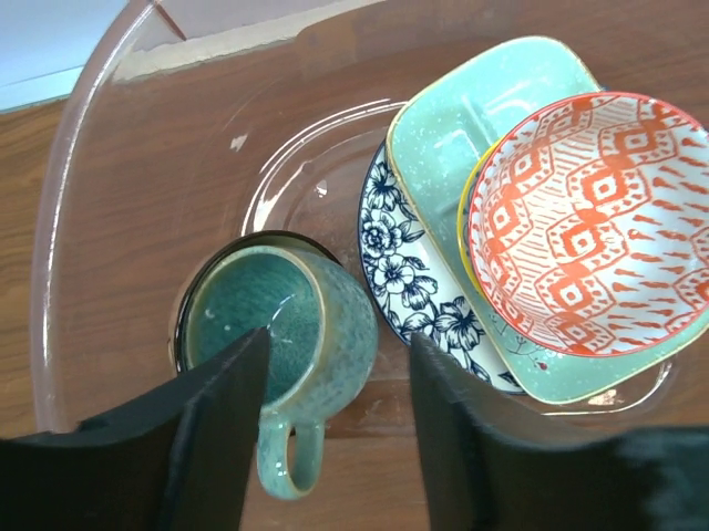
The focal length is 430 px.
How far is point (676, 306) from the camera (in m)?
0.199
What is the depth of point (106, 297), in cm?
35.3
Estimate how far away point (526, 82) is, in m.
0.278
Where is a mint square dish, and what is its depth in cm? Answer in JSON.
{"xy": [465, 122], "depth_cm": 28.4}
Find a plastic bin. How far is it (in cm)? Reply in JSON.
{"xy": [105, 221], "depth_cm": 35.7}
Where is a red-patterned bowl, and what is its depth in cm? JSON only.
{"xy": [587, 221], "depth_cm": 23.6}
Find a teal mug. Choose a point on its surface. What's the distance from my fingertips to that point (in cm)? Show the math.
Where the fingertips would meet: at (337, 340), depth ~ 14.8 cm
Teal mug: at (281, 325), depth ~ 27.4 cm
Ahead = object depth - fingertip depth = 27.4 - 14.8 = 12.6 cm
Right of the fingertips ~ -4.2 cm
Down from the fingertips ~ 1.1 cm
Total distance = sqrt(ahead**2 + right**2 + down**2) = sqrt(12.6**2 + (-4.2)**2 + 1.1**2) = 13.3 cm
